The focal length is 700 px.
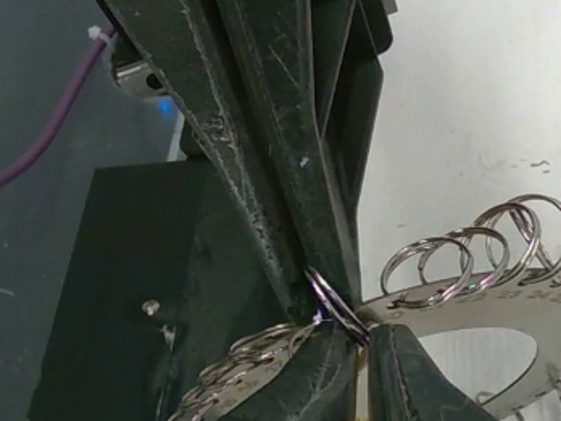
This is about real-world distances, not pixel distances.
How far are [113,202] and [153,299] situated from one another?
0.07m

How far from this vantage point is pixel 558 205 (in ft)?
1.00

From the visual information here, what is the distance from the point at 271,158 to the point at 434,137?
22.8 centimetres

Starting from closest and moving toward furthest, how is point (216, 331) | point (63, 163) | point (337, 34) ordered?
point (337, 34), point (216, 331), point (63, 163)

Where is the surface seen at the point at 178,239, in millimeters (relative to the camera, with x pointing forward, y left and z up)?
(375, 52, -15)

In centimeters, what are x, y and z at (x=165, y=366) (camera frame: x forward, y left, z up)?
(34.0, 5.4, -7.5)

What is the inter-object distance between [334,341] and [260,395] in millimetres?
35

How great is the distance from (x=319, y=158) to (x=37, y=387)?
0.27 m

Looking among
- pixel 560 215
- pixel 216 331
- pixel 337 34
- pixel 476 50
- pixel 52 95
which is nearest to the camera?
pixel 337 34

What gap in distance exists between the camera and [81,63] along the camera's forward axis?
1.552 ft

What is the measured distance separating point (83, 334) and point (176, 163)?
10.5cm

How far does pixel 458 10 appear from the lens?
39.1 cm

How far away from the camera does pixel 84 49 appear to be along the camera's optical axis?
18.95 inches

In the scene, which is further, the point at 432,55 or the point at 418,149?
the point at 432,55

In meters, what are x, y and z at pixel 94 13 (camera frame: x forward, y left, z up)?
(0.496, 0.122, 0.131)

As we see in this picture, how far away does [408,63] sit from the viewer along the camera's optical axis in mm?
384

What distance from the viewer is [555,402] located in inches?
10.55

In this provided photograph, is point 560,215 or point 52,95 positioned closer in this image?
point 560,215

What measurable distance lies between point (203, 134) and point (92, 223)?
27.4 centimetres

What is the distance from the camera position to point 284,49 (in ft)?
0.45

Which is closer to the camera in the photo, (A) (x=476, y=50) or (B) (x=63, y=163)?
(A) (x=476, y=50)

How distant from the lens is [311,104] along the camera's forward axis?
0.14 m

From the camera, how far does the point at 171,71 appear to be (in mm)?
142
